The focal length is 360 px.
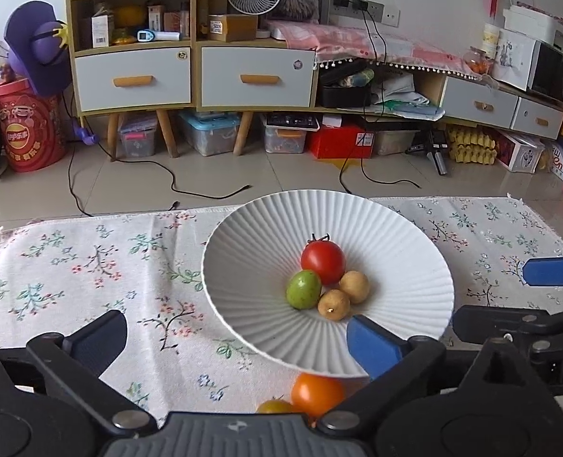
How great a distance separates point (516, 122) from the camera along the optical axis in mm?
1367

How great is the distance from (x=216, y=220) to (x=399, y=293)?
0.20 metres

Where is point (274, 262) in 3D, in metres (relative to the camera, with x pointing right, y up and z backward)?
(-0.006, -0.030, -0.318)

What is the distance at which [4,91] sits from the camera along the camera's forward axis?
33.24 inches

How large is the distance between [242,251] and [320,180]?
0.89m

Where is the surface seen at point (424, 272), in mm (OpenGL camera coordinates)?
(128, -38, -300)

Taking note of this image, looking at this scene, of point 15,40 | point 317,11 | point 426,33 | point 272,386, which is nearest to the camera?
point 272,386

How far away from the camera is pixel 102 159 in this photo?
1.12 metres

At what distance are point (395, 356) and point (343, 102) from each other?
1170 mm

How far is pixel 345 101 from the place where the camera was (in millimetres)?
1154

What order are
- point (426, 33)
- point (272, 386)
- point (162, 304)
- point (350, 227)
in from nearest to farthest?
point (272, 386), point (162, 304), point (350, 227), point (426, 33)

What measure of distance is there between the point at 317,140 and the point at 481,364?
1223mm

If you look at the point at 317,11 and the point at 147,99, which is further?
the point at 317,11

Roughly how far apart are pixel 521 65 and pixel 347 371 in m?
1.71

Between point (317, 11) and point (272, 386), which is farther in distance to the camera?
point (317, 11)

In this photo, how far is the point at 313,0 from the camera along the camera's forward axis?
115.0cm

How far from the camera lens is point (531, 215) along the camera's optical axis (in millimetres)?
482

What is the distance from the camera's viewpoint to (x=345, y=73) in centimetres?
109.3

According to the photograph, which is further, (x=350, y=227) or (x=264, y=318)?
(x=350, y=227)

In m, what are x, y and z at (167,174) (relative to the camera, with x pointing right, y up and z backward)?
(-0.364, 0.176, -1.091)

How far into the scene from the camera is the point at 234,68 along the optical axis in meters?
1.01

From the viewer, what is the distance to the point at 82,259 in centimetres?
31.4

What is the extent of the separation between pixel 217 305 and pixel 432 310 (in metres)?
0.17
